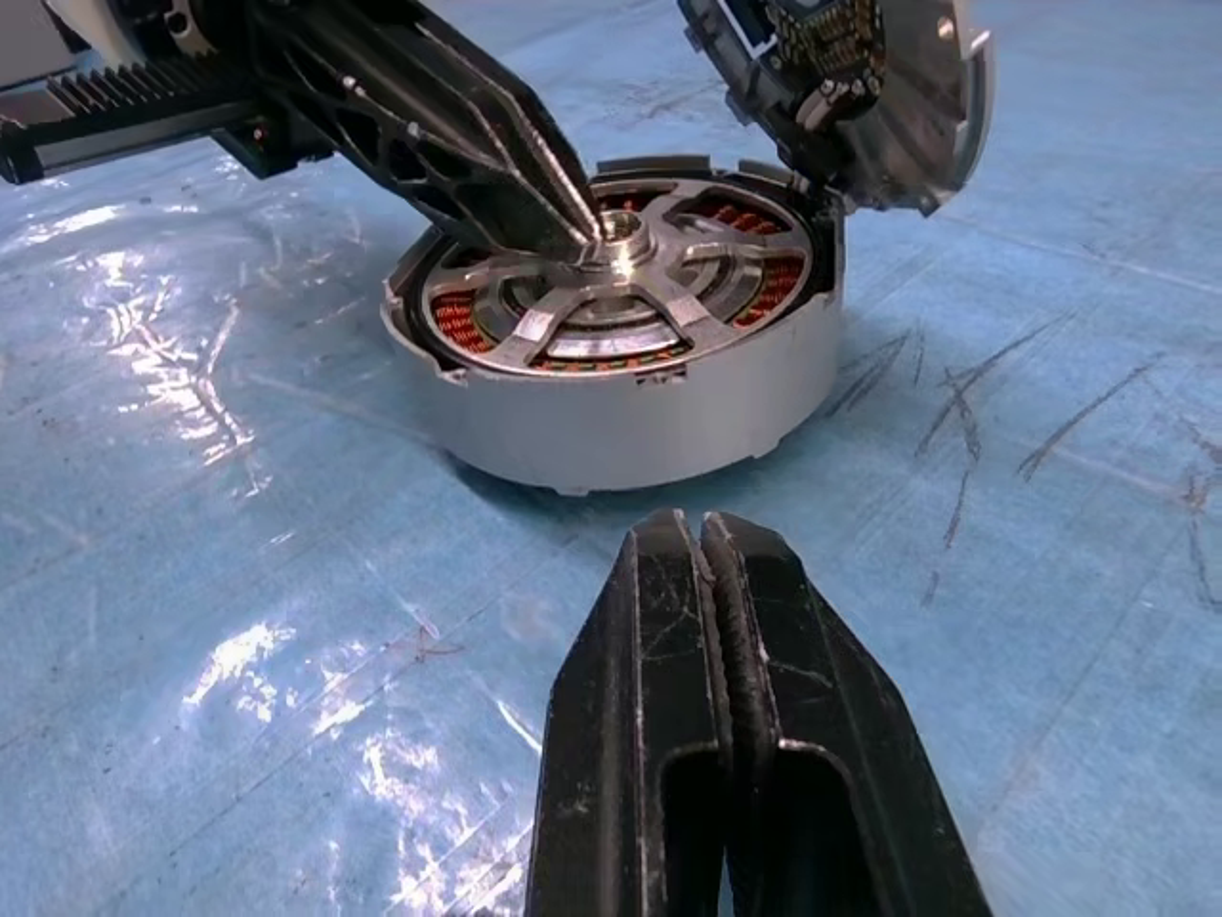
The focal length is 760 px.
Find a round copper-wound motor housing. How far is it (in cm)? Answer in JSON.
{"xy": [652, 363], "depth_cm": 12.4}
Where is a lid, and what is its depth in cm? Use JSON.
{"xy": [871, 90], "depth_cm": 12.6}
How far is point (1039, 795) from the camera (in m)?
0.095
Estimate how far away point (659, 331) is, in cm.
13.2
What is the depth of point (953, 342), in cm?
16.6
